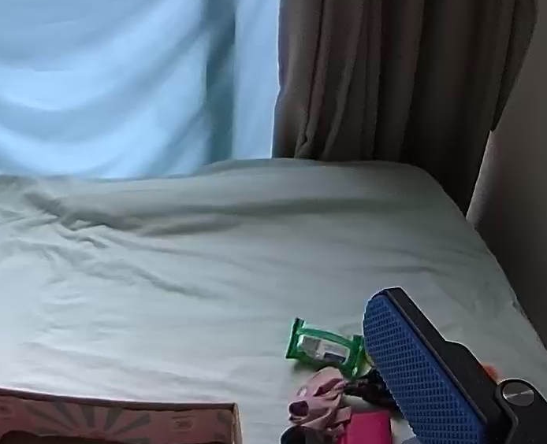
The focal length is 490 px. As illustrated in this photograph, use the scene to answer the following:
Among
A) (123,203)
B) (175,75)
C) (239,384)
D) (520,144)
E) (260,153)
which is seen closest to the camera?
(239,384)

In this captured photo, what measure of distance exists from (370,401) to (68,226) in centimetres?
61.6

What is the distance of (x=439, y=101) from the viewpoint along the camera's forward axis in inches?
43.20

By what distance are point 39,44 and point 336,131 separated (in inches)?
28.18

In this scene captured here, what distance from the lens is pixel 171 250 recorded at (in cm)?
84.7

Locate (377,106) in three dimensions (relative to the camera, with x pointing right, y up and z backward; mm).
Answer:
(250, 259, -1095)

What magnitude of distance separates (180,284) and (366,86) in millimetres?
575

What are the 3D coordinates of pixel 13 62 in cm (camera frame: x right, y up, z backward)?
(-61.4, 37.8, -99.6)

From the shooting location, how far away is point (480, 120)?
1070 millimetres

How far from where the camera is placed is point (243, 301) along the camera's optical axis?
78.0cm

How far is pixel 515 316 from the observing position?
0.772 metres

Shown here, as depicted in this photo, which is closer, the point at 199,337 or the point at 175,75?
the point at 199,337

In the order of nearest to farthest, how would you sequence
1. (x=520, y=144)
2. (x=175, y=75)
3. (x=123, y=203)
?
1. (x=123, y=203)
2. (x=520, y=144)
3. (x=175, y=75)

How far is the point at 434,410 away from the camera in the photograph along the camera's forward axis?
0.304 feet

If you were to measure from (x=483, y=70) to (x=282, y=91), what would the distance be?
48.3 centimetres

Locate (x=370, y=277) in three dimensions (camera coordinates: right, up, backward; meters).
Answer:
(0.171, -0.098, -0.838)

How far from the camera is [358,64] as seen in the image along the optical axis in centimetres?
95.9

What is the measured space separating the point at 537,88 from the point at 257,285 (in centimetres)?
71.7

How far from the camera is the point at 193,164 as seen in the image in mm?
1279

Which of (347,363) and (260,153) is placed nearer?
(347,363)

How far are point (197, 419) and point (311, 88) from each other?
2.216ft

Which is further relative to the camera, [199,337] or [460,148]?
[460,148]

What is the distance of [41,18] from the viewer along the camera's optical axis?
3.121 feet
